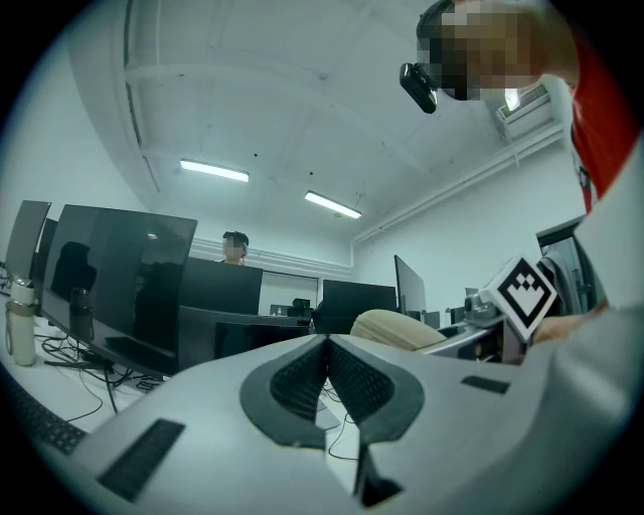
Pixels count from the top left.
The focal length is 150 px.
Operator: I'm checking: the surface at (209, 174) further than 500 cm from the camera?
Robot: Nope.
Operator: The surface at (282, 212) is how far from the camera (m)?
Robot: 3.503 m.
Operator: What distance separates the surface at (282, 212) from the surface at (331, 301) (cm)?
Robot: 312.6 cm.
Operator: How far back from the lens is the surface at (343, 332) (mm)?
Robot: 834 mm.
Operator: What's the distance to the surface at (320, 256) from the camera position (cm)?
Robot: 375.6 cm.
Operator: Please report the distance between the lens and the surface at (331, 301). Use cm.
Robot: 86.7 cm.
